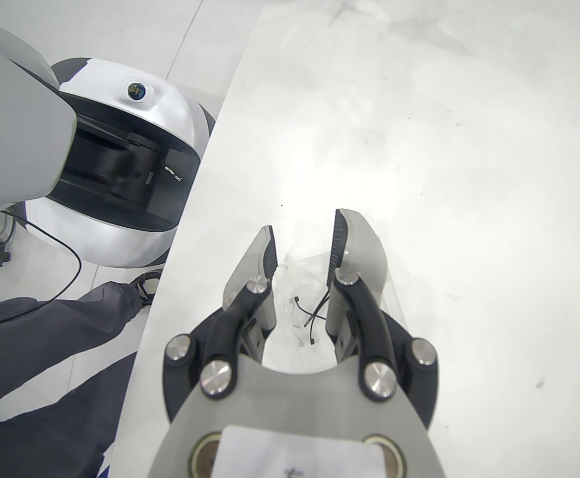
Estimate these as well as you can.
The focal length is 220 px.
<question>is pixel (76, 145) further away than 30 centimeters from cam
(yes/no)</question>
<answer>Yes.</answer>
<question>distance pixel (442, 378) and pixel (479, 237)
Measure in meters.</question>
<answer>0.141 meters or so.</answer>
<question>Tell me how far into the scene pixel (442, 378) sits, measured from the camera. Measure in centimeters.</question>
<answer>Estimated at 20.6 centimeters.</answer>
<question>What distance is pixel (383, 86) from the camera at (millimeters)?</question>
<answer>It's roughly 209 millimeters from the lens.</answer>
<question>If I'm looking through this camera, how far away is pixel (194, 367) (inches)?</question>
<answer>Estimated at 2.7 inches.</answer>
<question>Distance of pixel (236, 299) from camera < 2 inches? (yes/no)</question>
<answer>No.</answer>
